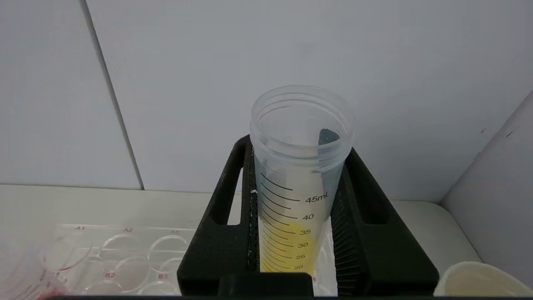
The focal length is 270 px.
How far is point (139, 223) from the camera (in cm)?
30.2
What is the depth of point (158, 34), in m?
0.215
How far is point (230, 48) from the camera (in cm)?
22.4
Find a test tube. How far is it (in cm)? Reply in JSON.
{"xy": [298, 165], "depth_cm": 9.1}
